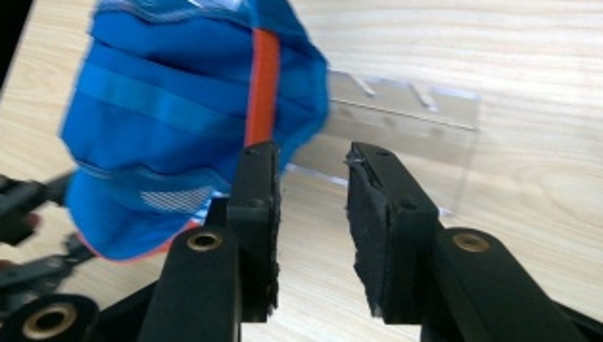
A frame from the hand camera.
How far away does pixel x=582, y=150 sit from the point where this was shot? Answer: 26.3 cm
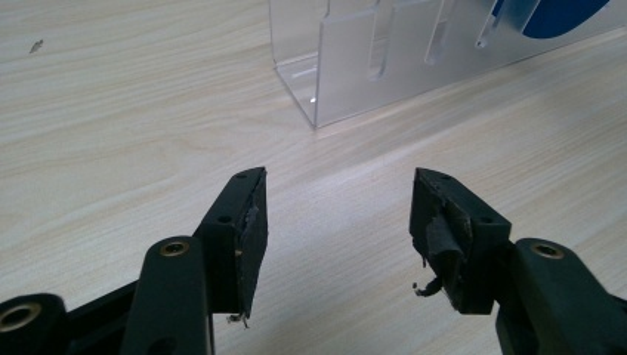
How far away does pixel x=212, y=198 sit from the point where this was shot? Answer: 16.5 cm
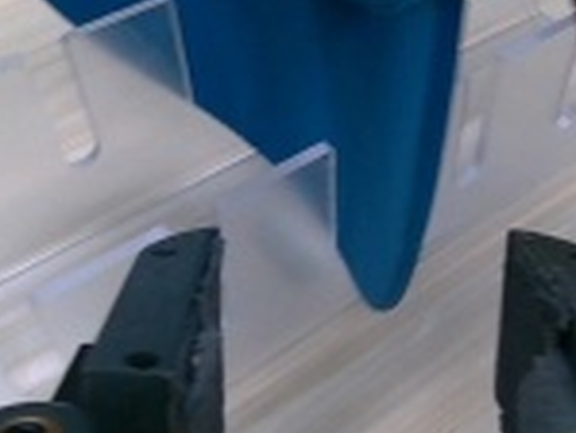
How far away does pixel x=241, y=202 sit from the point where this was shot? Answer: 16.8 cm
